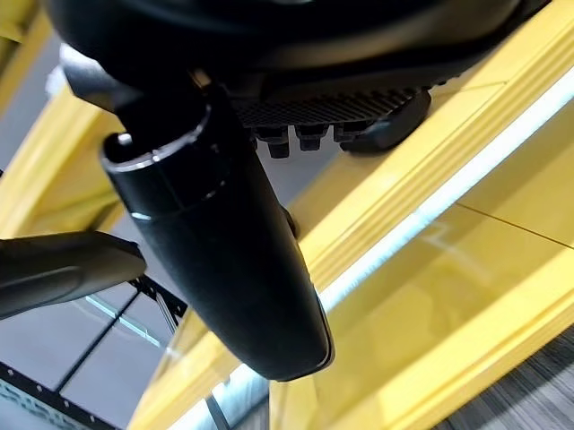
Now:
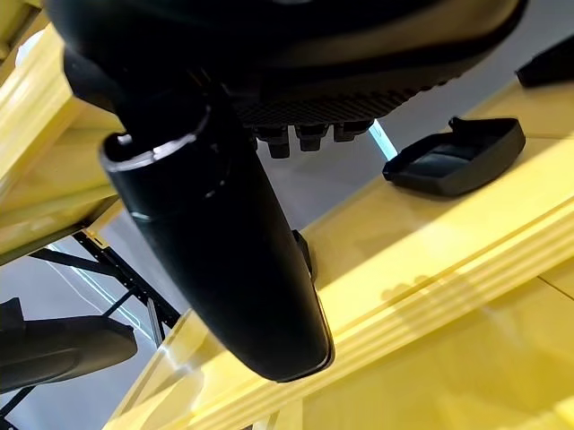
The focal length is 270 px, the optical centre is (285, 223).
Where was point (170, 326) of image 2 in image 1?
[180, 315]
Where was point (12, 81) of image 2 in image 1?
[52, 111]
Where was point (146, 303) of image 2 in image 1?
[155, 297]
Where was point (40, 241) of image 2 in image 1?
hidden
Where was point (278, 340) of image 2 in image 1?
on the gripper
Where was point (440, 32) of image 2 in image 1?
on the gripper
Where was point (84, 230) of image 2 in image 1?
hidden
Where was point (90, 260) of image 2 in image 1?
hidden
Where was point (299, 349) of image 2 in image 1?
on the gripper
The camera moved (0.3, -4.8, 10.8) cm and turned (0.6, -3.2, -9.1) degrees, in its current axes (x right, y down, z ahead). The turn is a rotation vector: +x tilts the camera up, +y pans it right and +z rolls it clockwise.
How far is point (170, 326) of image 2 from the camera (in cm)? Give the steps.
In image 1: (180, 315)
Lens distortion: small
With the camera's turn undone = (180, 315) rotated by (-0.6, 3.2, 9.1) degrees = (184, 300)
Parallax in y = 300 - 326 = -26 px
Pixels from centre = 300 - 223 = 77 px
Depth = (focal length * move down - pixels from centre * move ahead) / parallax = (270 * (-4.8) - 77 * 10.8) / (-26) = (-1296 - 831.6) / (-26) = -2127.6 / (-26) = 81.8 cm
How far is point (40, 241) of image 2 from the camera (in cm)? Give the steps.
In image 1: hidden, so can't triangulate
Depth by eye ~ 63.7 cm
